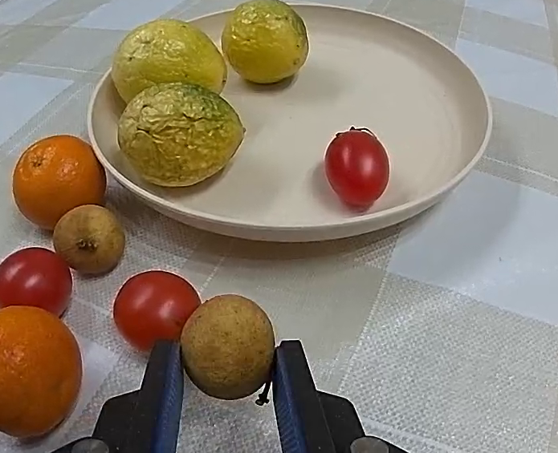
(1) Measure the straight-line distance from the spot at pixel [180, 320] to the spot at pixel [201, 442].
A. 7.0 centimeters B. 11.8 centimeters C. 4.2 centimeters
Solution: C.
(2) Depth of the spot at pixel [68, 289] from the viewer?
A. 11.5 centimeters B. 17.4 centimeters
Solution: B.
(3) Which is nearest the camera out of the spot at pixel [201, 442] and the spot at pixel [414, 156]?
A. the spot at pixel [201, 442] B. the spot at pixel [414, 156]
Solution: A.
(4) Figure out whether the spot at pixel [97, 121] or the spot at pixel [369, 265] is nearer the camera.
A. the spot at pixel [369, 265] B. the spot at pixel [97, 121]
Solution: A.
